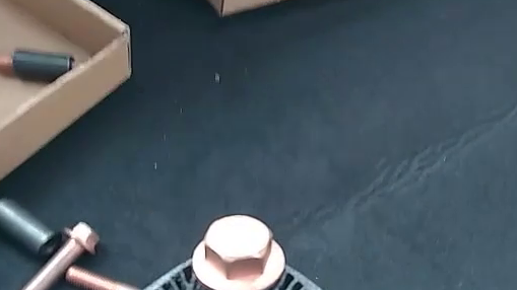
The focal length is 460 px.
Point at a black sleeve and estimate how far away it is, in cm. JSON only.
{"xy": [22, 227], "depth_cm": 23.4}
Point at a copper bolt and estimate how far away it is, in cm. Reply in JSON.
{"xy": [238, 252], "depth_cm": 10.9}
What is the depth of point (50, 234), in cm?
23.7
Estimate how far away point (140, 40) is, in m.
0.33
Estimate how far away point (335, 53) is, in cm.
37.0
